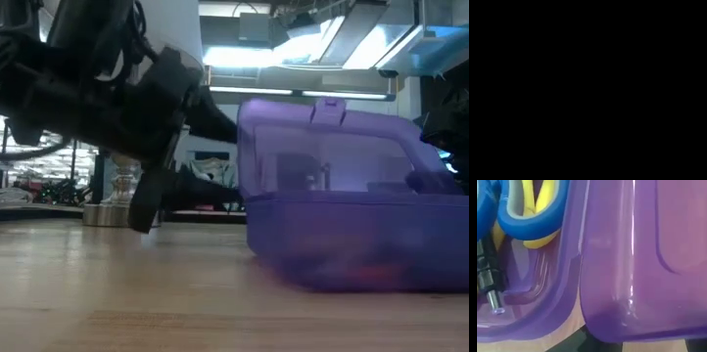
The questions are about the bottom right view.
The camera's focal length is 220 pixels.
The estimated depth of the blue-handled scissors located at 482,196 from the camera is 137 mm.
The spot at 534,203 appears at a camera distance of 147 mm.
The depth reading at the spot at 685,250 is 124 mm.
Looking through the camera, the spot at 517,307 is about 130 mm away.
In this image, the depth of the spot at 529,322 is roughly 123 mm.
